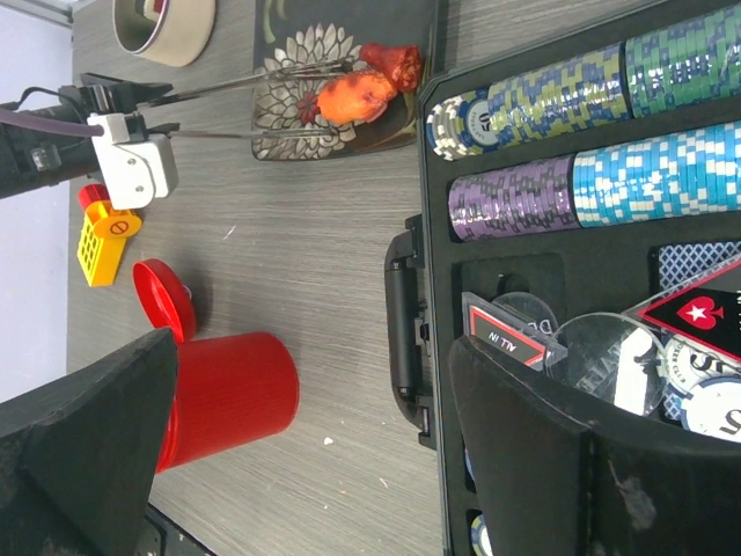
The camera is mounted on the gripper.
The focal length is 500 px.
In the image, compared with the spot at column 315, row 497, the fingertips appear higher.
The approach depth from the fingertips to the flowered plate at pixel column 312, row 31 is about 37.6 cm.
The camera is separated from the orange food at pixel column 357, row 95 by 38.2 cm.
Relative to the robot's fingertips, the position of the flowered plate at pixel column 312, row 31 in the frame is higher.
